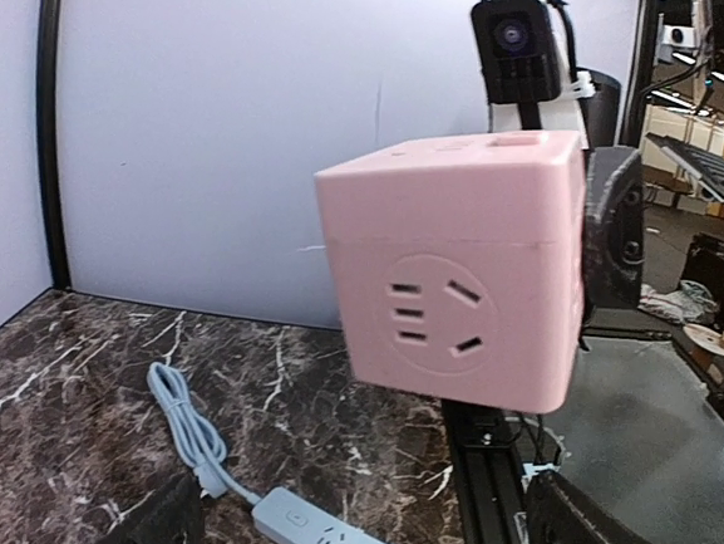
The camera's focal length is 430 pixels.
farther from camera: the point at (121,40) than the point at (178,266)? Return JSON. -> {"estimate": false}
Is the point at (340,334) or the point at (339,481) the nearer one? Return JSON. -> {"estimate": "point at (339,481)"}
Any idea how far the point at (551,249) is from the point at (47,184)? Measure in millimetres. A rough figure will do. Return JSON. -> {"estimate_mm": 861}
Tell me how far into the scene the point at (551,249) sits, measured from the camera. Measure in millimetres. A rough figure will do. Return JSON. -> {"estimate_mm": 76}
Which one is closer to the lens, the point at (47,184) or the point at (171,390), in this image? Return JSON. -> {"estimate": "point at (171,390)"}
